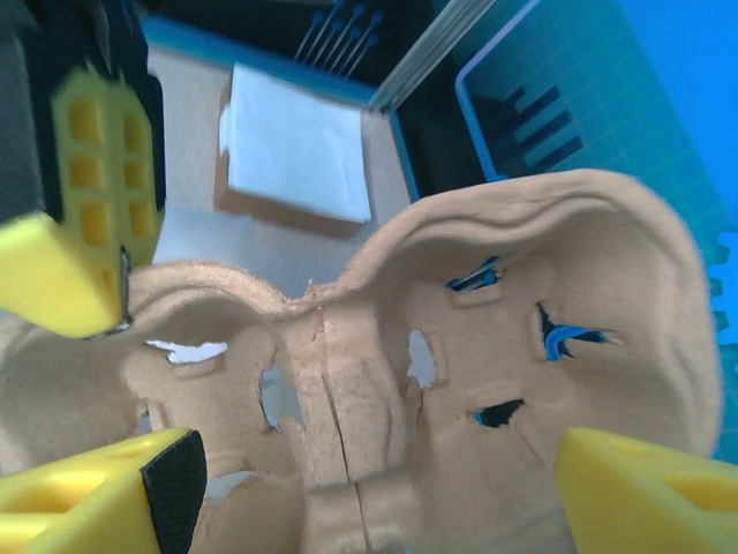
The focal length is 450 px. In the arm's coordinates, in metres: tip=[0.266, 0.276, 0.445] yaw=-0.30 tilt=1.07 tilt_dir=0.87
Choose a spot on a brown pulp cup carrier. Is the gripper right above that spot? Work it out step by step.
Brown pulp cup carrier: pixel (390, 464)
Where the gripper would land: (308, 462)
Gap right in the image ≈ 0.019 m
Gap up in the image ≈ 0.000 m
Image right, in the arm's axes = (cos(yaw), sin(yaw)) = (cos(-0.30), sin(-0.30)) = (0.955, -0.296)
Image up, in the arm's axes = (-sin(yaw), cos(yaw)) = (0.296, 0.955)
Move = gap right × image right + gap up × image up = 0.019 × (0.955, -0.296) + 0.000 × (0.296, 0.955) = (0.018, -0.006) m
New position = tip + move = (0.266, 0.276) + (0.018, -0.006) = (0.284, 0.270) m
Length of the move = √(0.018² + (-0.006)²) = 0.019 m
Lined up (within 0.02 m)? 0.019 < 0.02, so yes
